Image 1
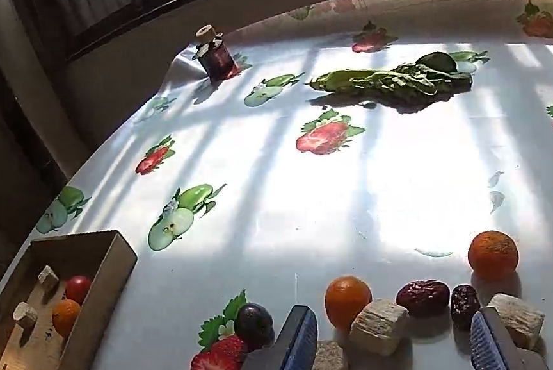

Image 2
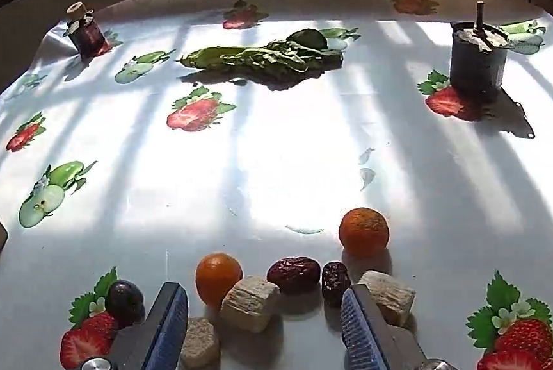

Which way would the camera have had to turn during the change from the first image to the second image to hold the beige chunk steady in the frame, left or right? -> left
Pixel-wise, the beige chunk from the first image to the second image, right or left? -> left
